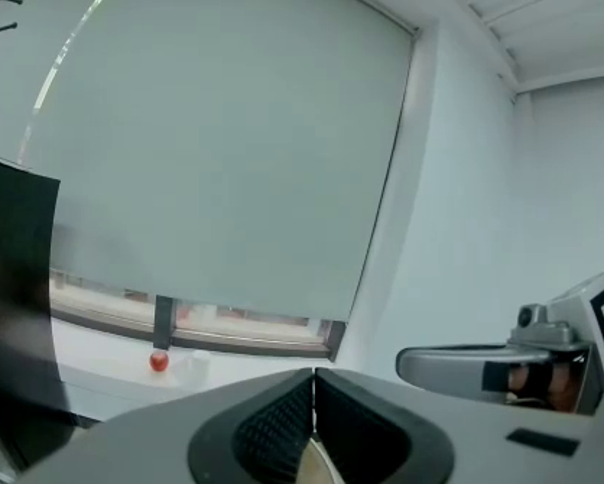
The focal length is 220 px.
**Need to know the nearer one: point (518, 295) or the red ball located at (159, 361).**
red ball located at (159, 361)

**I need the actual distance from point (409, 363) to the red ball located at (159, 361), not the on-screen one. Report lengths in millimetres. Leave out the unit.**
955

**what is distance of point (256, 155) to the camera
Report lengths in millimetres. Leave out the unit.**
890

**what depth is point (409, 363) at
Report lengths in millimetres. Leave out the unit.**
130

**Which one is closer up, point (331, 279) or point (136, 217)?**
point (136, 217)

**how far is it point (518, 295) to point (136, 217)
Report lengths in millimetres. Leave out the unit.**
2199

